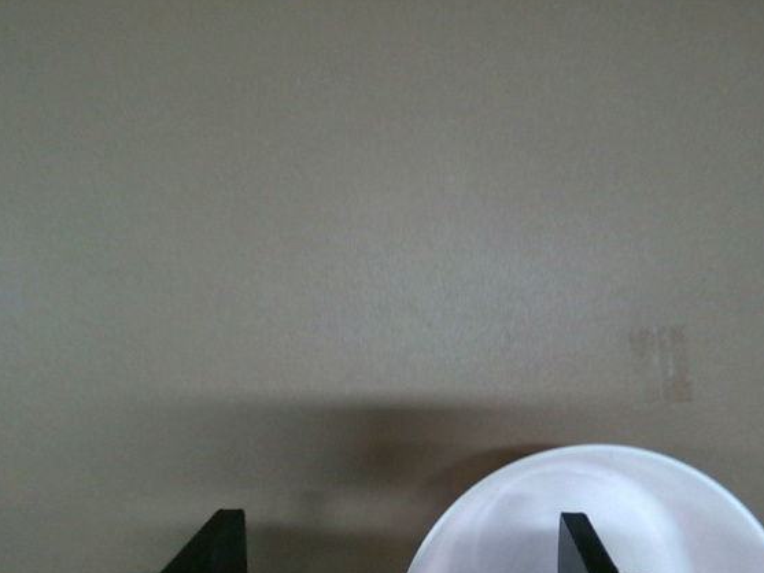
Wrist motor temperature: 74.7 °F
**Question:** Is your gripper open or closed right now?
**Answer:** My gripper is open, with its two fingers spread apart.

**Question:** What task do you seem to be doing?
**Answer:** I seem to be moving to pick up or put down a bowl, though one photo can't show which.

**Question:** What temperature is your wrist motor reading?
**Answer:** My wrist motor is reading 74.7 °F.

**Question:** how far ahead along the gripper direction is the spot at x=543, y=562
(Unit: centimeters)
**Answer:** about 2.5 cm

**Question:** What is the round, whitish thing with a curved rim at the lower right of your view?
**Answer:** It looks like a bowl, only partly in view.

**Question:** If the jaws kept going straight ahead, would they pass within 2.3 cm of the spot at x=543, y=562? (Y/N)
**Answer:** N

